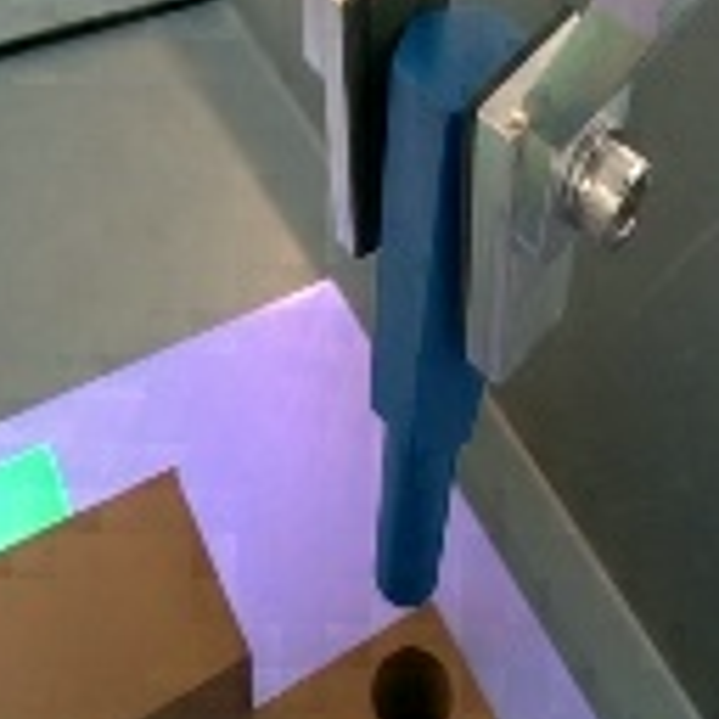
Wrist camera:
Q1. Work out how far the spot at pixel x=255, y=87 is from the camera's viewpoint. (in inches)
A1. Somewhere near 17.5 inches.

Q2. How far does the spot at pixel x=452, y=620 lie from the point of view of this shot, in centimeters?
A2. Estimated at 22.2 centimeters.

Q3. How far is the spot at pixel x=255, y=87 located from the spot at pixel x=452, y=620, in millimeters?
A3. Around 279 millimeters.

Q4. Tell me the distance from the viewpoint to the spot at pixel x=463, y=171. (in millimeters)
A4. I'd estimate 127 millimeters.

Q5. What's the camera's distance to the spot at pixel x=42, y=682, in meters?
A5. The depth is 0.121 meters.

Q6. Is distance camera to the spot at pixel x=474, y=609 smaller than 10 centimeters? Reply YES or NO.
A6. NO.

